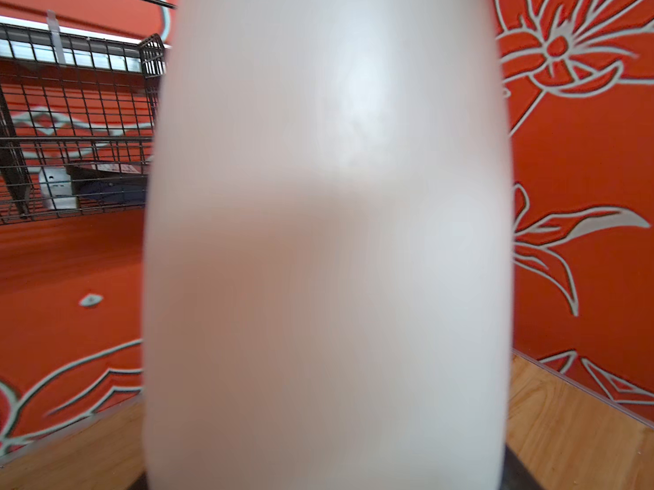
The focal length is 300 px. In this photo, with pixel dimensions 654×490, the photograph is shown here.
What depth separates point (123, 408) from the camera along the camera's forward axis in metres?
0.40

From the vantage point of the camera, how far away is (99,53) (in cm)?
28.5

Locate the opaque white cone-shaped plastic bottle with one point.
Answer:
(329,256)

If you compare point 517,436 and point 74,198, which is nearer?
point 74,198

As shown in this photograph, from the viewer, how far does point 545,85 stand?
44.2cm

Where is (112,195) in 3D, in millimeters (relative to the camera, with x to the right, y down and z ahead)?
(-173, -38, 251)

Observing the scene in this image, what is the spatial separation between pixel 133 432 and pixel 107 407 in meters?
0.07

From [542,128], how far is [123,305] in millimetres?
660

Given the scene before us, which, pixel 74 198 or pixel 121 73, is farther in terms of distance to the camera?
pixel 121 73

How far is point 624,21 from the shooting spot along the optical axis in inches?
14.36

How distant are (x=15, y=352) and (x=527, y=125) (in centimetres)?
73.8

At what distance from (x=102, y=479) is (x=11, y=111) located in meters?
0.34

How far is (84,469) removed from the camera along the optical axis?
33.0 centimetres

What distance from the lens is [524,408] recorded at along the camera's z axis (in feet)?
1.27

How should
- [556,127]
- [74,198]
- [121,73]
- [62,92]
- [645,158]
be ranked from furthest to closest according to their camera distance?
[556,127] > [645,158] > [121,73] > [62,92] > [74,198]

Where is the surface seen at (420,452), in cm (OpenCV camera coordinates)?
(1.8, 3.7, 5.7)

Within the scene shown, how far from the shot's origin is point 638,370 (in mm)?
430

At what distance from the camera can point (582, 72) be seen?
40.7 cm
